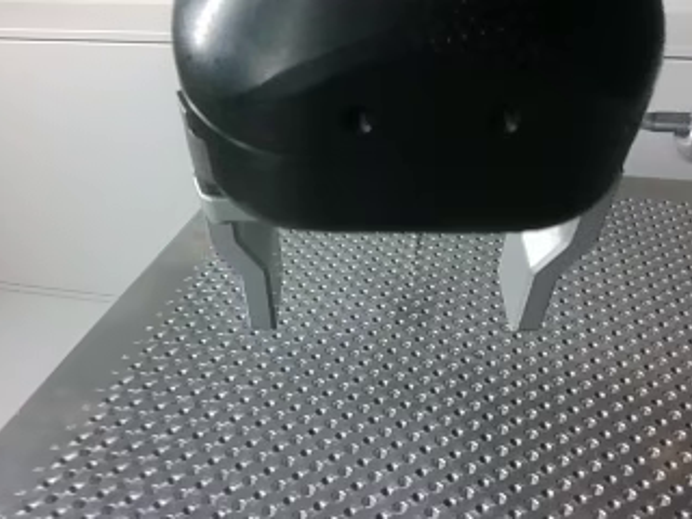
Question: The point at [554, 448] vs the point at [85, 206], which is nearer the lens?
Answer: The point at [554, 448]

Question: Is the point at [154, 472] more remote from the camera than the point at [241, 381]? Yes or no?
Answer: No

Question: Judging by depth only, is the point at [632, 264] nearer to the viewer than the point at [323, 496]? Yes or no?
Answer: No

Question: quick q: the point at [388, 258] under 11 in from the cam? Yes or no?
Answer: No

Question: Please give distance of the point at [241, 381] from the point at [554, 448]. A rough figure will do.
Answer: 9 in

